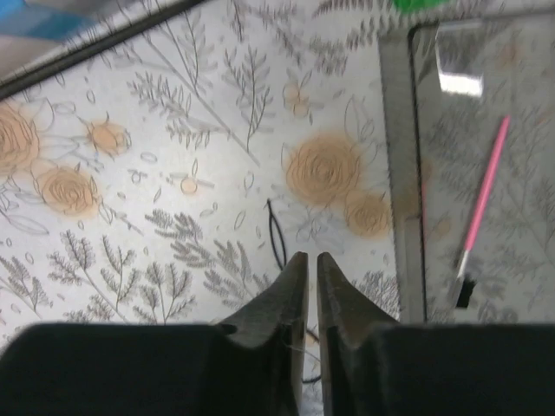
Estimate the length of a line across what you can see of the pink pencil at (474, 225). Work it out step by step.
True span ≈ 13.1 cm
Edges: (451, 302), (508, 116)
Span in pixels = √((508 - 451)² + (302 - 116)²) = 195 px
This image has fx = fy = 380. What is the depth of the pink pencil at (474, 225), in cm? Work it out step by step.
Distance from the camera = focal length × true span / span in pixels = 380 × 13.1 / 195 = 25.5 cm
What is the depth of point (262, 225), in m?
0.227
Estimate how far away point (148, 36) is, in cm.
18.2
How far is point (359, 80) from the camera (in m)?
0.204
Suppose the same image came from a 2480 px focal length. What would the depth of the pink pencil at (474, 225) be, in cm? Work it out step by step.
Distance from the camera = focal length × true span / span in pixels = 2480 × 13.1 / 195 = 166.6 cm
